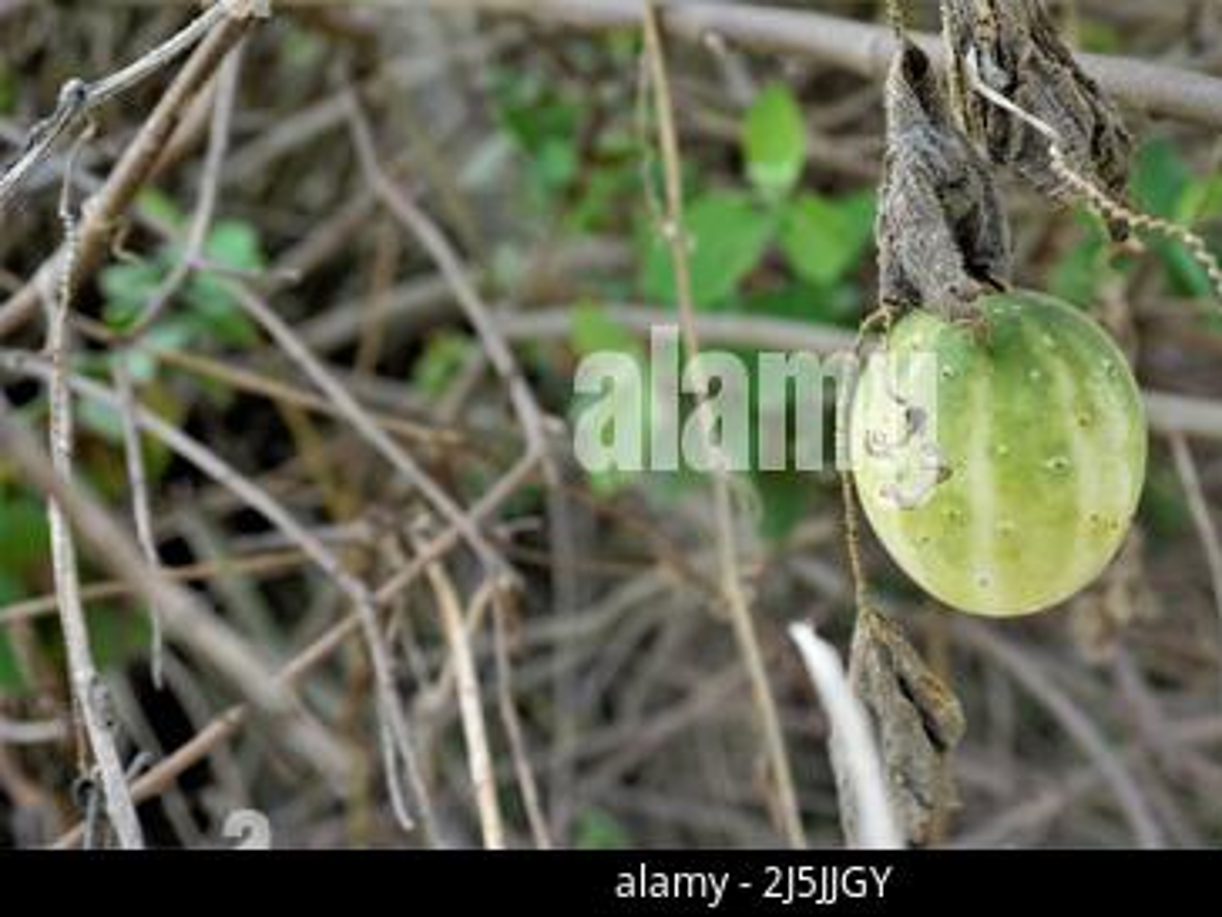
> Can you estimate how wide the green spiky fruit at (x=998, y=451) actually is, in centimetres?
4.0 centimetres
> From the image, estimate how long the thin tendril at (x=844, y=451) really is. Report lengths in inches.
1.6 inches
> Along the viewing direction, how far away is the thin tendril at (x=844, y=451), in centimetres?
42.5 centimetres
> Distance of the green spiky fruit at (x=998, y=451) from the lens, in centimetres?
41.0 centimetres
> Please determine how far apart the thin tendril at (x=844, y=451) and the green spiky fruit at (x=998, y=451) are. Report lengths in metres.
0.025 metres
